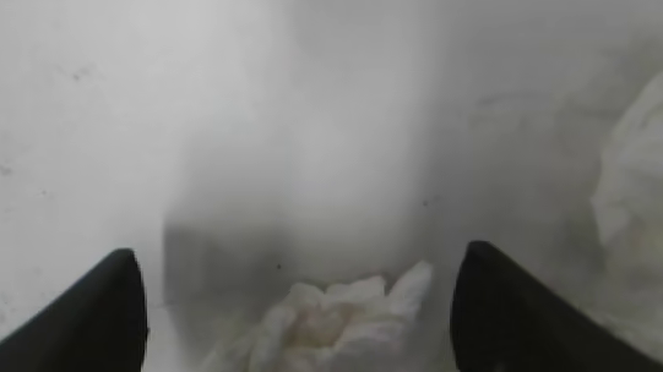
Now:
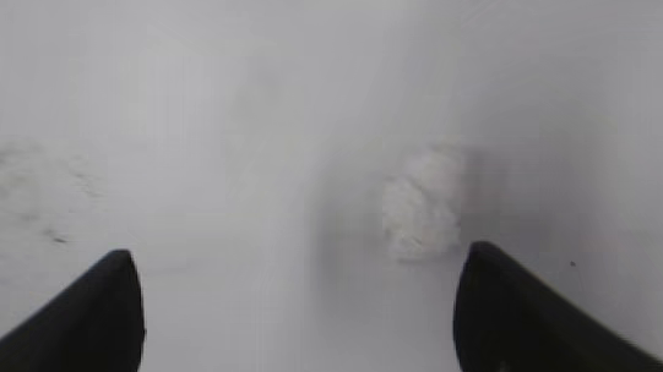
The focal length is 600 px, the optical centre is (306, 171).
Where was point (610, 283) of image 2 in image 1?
out of view
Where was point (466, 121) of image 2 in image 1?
out of view
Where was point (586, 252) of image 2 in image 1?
out of view
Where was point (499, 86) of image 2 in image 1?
out of view
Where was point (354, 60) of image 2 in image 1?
out of view
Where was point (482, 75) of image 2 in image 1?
out of view
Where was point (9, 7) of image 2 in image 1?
out of view
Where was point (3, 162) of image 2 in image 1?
out of view
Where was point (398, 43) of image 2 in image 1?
out of view
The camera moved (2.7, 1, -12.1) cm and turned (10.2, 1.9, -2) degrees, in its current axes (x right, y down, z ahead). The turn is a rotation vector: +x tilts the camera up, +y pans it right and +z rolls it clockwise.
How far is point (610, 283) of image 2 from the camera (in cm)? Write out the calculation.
Same point in image 1: out of view, so can't triangulate
Depth by eye: about 24.1 cm
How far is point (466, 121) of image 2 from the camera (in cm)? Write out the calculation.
Same point in image 1: out of view, so can't triangulate
Depth by eye: about 23.4 cm
